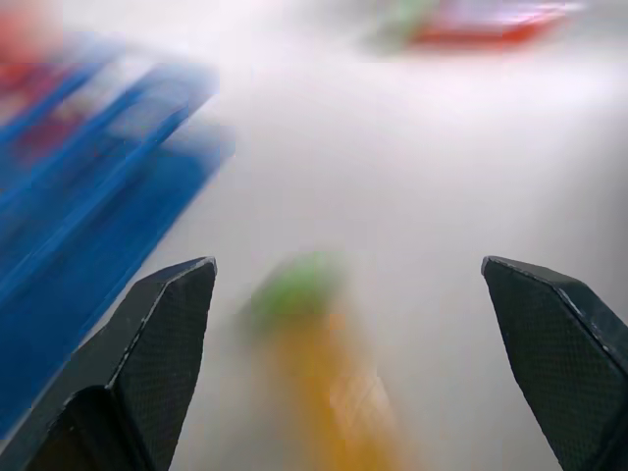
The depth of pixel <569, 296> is 0.07 metres.
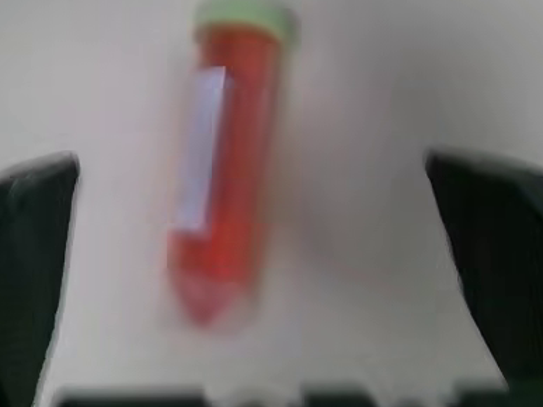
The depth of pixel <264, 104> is 0.19 metres.
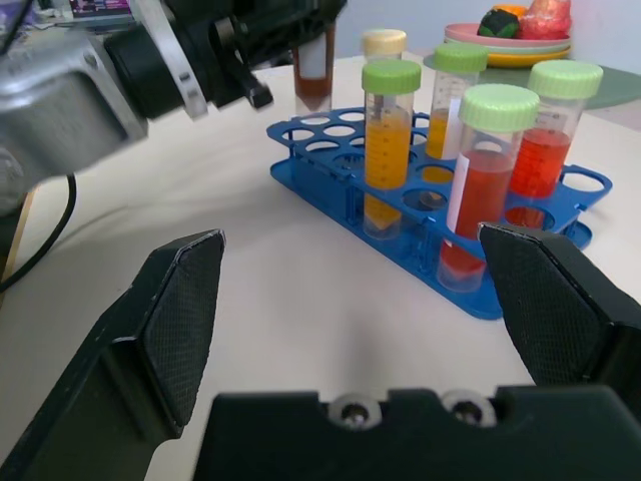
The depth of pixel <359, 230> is 0.28 metres.
